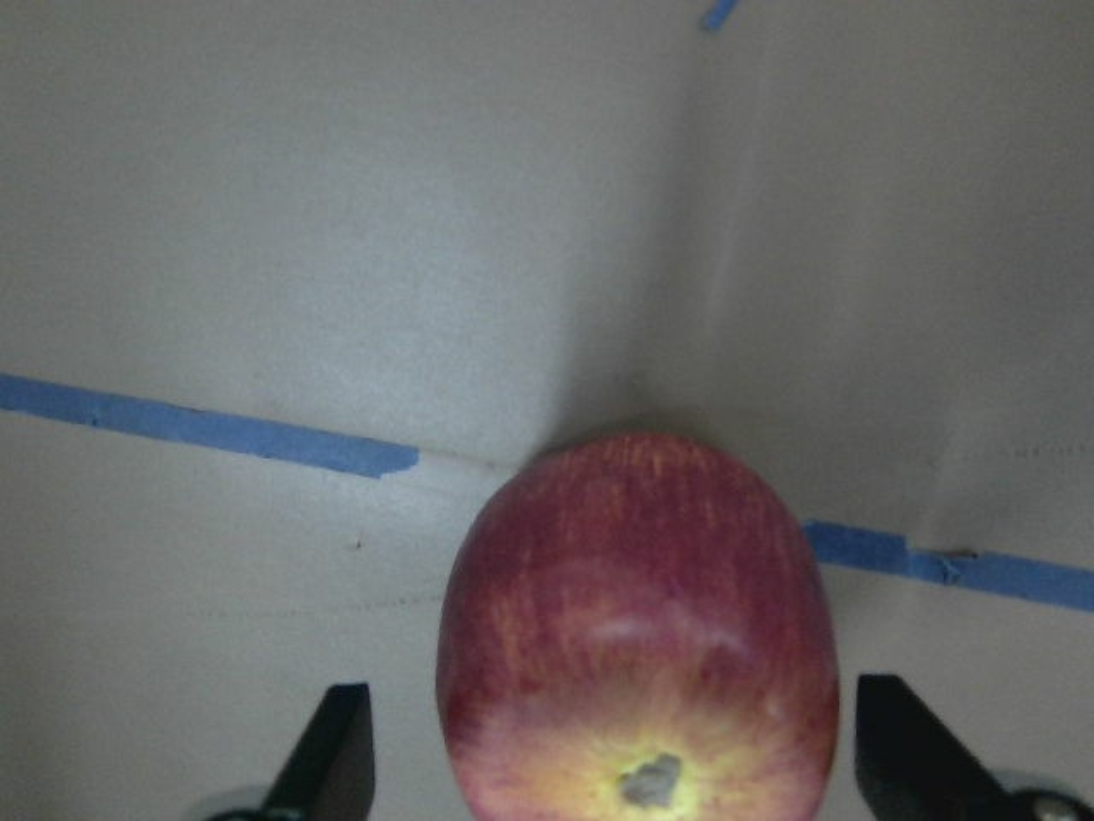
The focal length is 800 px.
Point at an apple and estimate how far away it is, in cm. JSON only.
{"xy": [636, 649], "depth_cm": 12.0}
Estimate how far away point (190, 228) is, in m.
0.176
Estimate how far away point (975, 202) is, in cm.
14.7
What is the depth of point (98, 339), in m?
0.190
